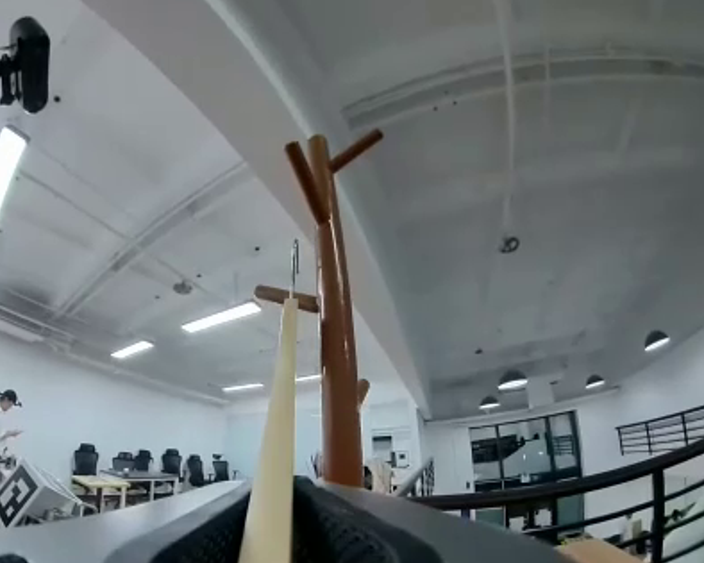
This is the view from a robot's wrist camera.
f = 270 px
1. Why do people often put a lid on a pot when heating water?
A lid traps heat and steam, so the water boils sooner.
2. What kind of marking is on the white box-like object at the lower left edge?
A bold black-and-white square pattern
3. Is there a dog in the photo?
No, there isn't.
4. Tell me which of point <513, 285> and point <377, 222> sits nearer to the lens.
Point <377, 222> sits closer.
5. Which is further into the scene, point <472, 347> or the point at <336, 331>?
Point <472, 347> is the more distant one.
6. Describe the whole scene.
A low camera looks up at a brown wooden stand with short branching pegs, with a pale wooden piece topped by a metal hook beside it. Behind is a bright, white-walled room with office chairs and desks on the left and black railings on the right. Strip lights and dome-shaped lamps hang from the ceiling.
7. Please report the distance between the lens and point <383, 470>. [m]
I'd estimate 3.19m.
